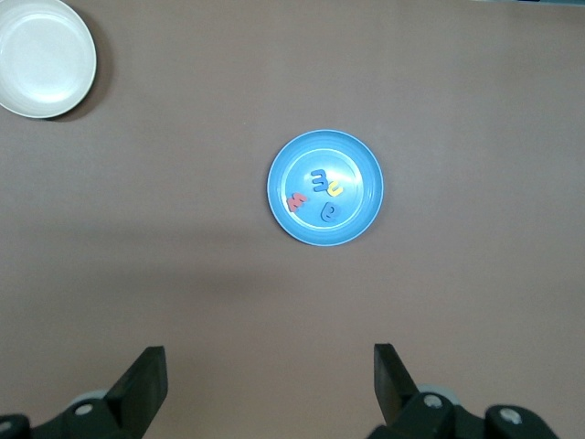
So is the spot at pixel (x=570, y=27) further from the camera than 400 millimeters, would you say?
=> yes
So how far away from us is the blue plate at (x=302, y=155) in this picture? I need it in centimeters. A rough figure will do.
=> 61 centimeters
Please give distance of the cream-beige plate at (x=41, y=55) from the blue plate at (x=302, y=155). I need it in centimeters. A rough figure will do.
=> 48 centimeters
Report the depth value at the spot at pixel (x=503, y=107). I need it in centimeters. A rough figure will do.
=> 61 centimeters
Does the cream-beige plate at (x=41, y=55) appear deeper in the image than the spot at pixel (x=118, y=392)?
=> yes
